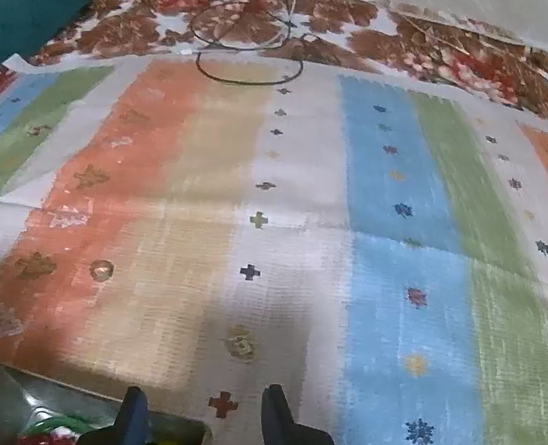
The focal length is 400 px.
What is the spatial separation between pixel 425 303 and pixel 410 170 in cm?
19.5

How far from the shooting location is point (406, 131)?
52.6 centimetres

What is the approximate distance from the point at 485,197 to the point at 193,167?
0.34 metres

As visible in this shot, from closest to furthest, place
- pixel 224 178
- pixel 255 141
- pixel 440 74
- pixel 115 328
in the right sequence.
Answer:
pixel 115 328 → pixel 224 178 → pixel 255 141 → pixel 440 74

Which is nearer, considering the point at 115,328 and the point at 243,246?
the point at 115,328

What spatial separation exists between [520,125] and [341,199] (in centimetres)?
47.6

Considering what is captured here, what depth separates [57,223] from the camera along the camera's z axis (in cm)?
35.4

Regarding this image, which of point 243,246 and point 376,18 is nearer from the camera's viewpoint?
point 243,246

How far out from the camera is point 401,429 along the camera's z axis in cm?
23.5

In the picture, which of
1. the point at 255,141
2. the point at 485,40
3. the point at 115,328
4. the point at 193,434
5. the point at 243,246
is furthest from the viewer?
the point at 485,40

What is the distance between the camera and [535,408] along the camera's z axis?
9.85 inches

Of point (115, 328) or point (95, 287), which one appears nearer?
point (115, 328)

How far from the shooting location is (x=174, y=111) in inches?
20.38

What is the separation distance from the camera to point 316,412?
24.0cm

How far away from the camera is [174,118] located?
0.51 metres

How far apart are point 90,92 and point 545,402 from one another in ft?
2.29

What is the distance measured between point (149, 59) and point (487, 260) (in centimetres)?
61.8

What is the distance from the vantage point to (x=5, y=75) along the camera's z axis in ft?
2.09

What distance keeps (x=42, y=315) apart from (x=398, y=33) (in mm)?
845

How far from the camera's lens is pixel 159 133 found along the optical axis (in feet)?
1.57

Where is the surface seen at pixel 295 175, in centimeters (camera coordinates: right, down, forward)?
(2.3, -5.0, 42.5)

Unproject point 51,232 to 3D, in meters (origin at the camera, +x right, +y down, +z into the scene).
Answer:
(-0.212, 0.002, 0.345)

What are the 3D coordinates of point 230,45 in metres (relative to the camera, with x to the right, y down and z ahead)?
(-0.070, -0.343, 0.716)
